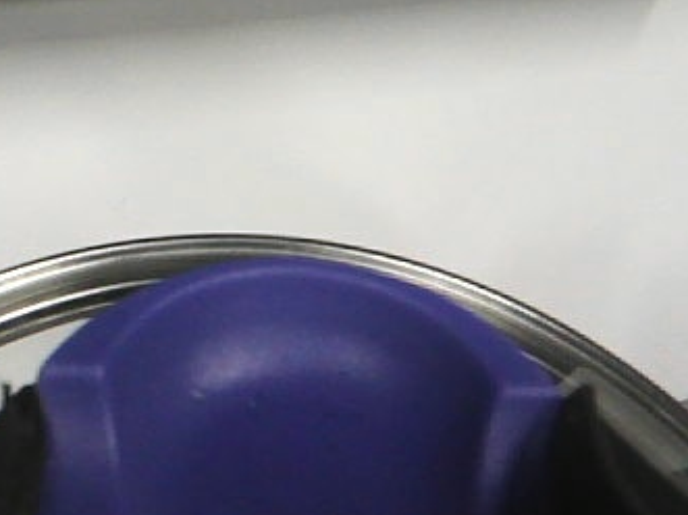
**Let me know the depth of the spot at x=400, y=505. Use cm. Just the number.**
11.1

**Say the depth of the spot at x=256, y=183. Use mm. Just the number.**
426

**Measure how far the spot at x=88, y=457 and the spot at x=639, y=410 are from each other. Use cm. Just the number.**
11.0

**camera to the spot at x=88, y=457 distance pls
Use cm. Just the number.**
9.6

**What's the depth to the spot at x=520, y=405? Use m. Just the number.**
0.108

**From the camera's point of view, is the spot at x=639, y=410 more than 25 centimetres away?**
nope

